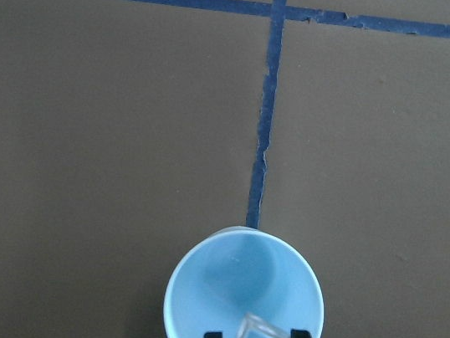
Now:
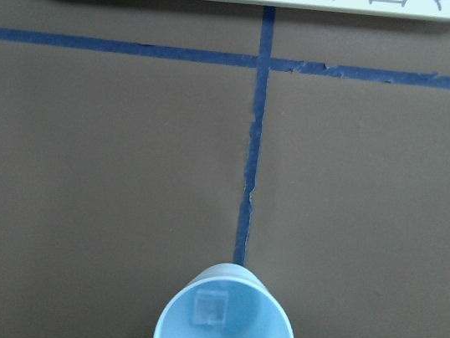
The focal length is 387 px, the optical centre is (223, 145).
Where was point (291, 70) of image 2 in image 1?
[308, 20]
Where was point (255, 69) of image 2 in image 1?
[269, 18]
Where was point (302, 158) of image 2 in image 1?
[320, 115]
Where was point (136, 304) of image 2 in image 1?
[140, 271]
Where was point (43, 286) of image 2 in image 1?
[38, 253]
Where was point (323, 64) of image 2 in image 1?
[343, 14]
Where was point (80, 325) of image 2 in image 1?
[79, 295]
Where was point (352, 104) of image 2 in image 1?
[374, 57]
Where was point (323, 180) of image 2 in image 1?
[342, 138]
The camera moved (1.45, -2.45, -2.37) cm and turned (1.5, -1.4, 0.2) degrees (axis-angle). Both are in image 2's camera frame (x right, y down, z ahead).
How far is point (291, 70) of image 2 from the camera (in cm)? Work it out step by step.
In image 1: (308, 20)
Lens distortion: small
With the camera's turn undone = (308, 20) rotated by (-1.5, 1.4, -0.2) degrees = (317, 30)
Parallax in y = 30 - 70 = -40 px
Pixels from centre = 30 - 145 = -115 px
Depth = (focal length * move down - pixels from centre * move ahead) / parallax = (387 * (-2.45) - (-115) * (-2.37)) / (-40) = (-948.15 - 272.55) / (-40) = -1220.7 / (-40) = 30.5 cm
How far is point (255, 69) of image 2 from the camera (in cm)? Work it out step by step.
In image 1: (269, 18)
Lens distortion: small
With the camera's turn undone = (269, 18) rotated by (-1.5, 1.4, -0.2) degrees = (278, 29)
Parallax in y = 29 - 69 = -40 px
Pixels from centre = 29 - 145 = -116 px
Depth = (focal length * move down - pixels from centre * move ahead) / parallax = (387 * (-2.45) - (-116) * (-2.37)) / (-40) = (-948.15 - 274.92) / (-40) = -1223.07 / (-40) = 30.6 cm
